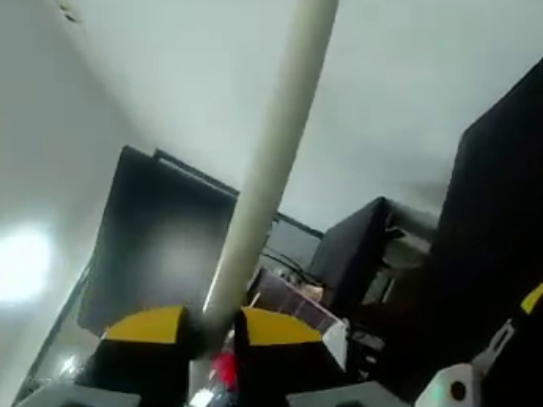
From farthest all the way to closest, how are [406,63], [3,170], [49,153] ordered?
[49,153]
[3,170]
[406,63]

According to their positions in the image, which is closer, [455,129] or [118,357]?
[118,357]

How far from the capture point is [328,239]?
7.860ft

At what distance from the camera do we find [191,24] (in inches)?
35.85

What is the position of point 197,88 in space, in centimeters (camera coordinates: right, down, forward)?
(-31.1, -49.1, 133.9)

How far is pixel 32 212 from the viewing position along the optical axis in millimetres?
1826

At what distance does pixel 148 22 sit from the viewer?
0.986m

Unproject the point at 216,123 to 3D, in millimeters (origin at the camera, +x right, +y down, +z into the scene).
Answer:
(-275, -404, 1628)

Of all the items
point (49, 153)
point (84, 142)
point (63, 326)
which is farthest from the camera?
point (63, 326)

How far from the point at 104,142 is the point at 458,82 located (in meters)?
2.308

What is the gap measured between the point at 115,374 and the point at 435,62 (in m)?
0.778

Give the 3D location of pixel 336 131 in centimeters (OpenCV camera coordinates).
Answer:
(23.4, -25.0, 115.1)

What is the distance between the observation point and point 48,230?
2.068m

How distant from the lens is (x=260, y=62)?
3.140ft

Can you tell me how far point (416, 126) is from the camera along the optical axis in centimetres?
88.8

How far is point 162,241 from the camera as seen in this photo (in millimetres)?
763

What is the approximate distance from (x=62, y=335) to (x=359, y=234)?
315.9cm

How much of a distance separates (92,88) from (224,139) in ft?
3.121

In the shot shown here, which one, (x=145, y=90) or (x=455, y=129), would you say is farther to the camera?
(x=145, y=90)

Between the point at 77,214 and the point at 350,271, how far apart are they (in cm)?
207.5

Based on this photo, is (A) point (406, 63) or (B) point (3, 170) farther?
(B) point (3, 170)

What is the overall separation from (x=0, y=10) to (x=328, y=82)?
1.426m

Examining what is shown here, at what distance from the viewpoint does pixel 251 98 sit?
1.216m
